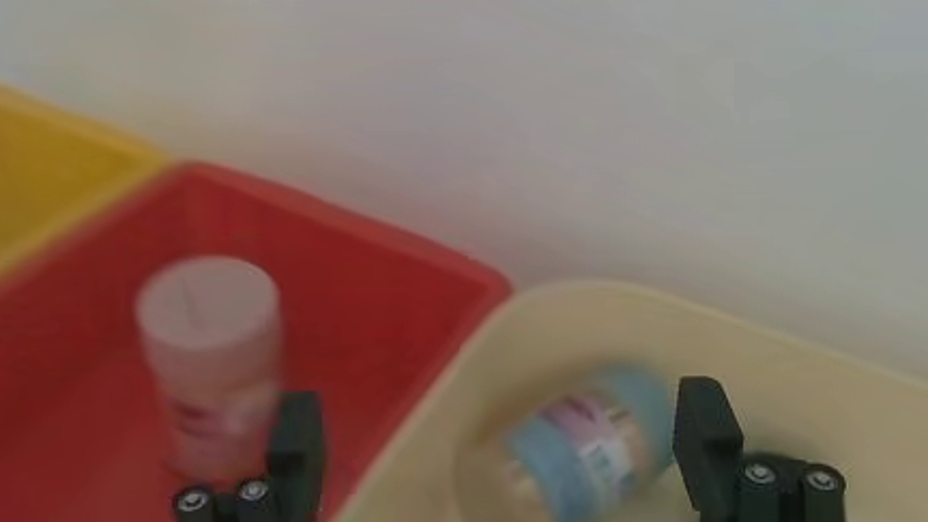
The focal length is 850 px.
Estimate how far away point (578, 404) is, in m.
0.271
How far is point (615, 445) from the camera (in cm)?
26.4
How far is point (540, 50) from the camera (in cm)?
30.3
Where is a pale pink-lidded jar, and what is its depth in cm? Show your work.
Pixel: (209, 321)
Edges: (153, 369), (278, 369)
Span in the image = 278 − 153 = 125 px
Physical span ≈ 4.0 cm
Distance from the camera = focal length × physical span / span in the image = 850 × 4.0 / 125 = 27.2 cm
